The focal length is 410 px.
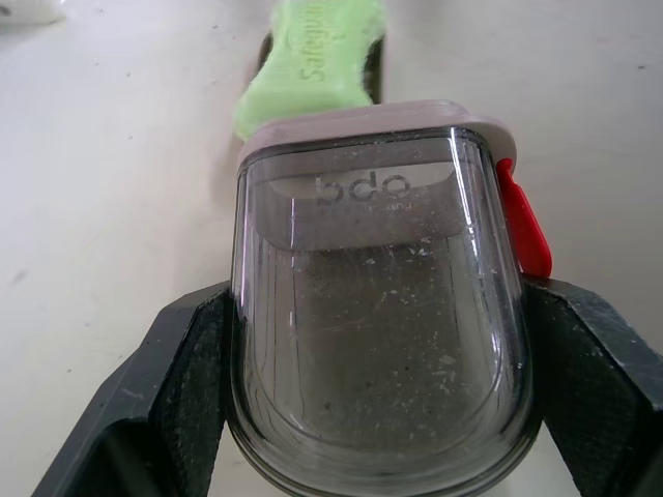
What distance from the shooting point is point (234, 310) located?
0.091m

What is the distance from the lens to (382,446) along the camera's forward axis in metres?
0.074

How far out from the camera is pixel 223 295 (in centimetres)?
9.4

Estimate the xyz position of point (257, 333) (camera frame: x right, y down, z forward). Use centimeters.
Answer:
(-1.6, 1.8, 8.5)

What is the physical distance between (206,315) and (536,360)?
0.226 feet

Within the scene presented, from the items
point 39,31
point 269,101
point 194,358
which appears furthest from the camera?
point 39,31

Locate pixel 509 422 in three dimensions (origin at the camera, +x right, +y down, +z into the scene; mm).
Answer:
(33, 32, 76)

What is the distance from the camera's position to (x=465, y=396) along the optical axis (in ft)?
0.245

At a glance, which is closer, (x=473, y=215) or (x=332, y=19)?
(x=473, y=215)

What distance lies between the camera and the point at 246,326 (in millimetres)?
87

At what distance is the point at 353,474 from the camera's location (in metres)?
0.074

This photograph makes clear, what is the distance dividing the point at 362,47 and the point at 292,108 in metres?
0.041

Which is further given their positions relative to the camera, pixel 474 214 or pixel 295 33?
pixel 295 33

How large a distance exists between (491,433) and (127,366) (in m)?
0.064

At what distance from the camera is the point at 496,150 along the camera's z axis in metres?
0.101

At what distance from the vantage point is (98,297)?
0.140 m

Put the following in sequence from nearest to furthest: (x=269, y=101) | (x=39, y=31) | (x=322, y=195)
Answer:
(x=322, y=195)
(x=269, y=101)
(x=39, y=31)

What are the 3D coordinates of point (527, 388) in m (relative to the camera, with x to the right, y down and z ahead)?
(0.038, 0.027, 0.079)

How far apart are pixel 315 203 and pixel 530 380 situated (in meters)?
0.058

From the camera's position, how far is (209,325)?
3.24 inches

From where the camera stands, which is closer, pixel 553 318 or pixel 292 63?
pixel 553 318

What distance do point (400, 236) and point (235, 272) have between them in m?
0.039
